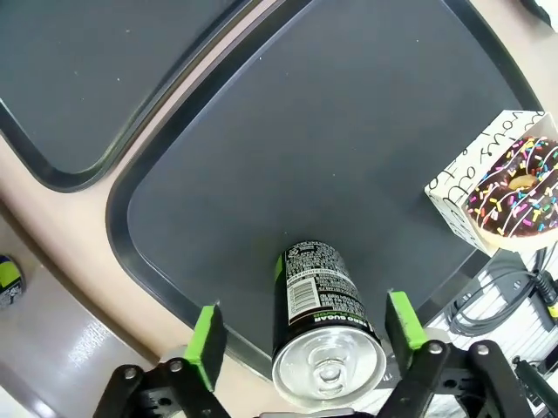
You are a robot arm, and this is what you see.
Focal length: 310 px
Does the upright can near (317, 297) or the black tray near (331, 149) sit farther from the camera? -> the black tray
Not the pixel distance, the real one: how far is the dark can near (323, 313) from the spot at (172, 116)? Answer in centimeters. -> 16.6 cm
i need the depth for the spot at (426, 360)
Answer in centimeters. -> 8.7 cm
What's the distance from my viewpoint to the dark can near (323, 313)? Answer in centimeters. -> 13.5 cm
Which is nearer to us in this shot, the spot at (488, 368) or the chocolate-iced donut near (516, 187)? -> the spot at (488, 368)
